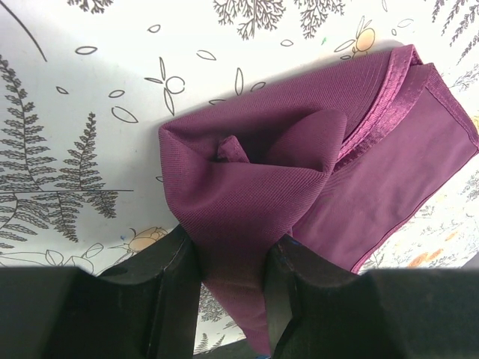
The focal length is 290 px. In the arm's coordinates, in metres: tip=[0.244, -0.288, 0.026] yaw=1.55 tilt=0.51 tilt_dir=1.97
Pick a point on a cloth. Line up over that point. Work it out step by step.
Cloth: at (328, 160)
Going straight down, the gripper lands at: (224, 207)
Offset right in the image ≈ 0.031 m
Offset up in the image ≈ 0.042 m
Image right, in the arm's axes = (cos(yaw), sin(yaw)) = (cos(1.55), sin(1.55)) = (0.021, 1.000)
Image up, in the arm's axes = (-sin(yaw), cos(yaw)) = (-1.000, 0.021)
Move = offset right × image right + offset up × image up = 0.031 × (0.021, 1.000) + 0.042 × (-1.000, 0.021) = (-0.041, 0.032) m
Goal = tip + move = (0.244, -0.288) + (-0.041, 0.032) = (0.203, -0.256) m
Length of the move = √((-0.041)² + 0.032²) = 0.052 m
Lined up to begin with (within 0.02 m)? 0.052 ≥ 0.02, so no
